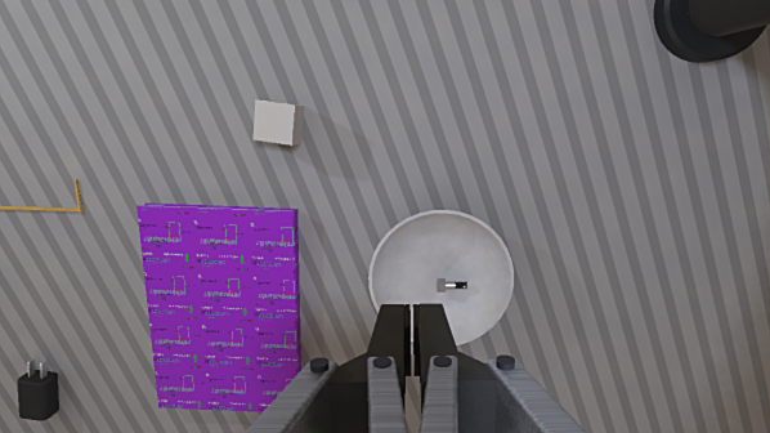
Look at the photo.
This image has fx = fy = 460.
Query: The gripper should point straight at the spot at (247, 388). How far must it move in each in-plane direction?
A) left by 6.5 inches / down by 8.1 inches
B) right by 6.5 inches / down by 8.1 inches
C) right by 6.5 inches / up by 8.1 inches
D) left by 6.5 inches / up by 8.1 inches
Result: A
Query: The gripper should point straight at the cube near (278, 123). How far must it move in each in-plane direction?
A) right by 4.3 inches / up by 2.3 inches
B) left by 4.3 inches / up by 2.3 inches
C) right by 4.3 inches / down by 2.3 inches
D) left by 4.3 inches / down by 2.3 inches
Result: B
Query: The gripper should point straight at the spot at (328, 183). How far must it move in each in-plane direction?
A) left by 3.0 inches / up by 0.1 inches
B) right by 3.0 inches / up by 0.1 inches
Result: A
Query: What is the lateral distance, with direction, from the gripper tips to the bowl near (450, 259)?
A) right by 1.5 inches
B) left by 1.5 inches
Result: A
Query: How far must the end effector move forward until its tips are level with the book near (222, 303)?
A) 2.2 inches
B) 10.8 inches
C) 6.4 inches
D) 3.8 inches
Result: B
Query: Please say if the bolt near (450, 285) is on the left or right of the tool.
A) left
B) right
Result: B
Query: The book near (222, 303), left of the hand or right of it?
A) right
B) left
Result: B
